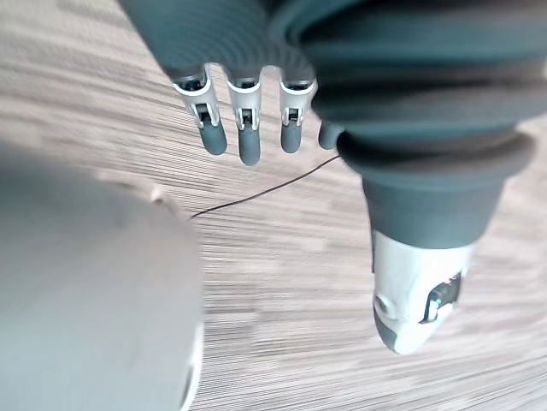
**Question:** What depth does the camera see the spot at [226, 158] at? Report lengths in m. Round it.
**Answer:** 0.62

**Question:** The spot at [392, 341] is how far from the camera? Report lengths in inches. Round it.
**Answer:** 5

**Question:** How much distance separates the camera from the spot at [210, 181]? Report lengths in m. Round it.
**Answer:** 0.60

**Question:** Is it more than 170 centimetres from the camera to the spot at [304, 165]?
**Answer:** no

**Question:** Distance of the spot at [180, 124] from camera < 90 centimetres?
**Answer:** yes

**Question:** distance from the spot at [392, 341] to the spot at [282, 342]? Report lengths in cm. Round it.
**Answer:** 62

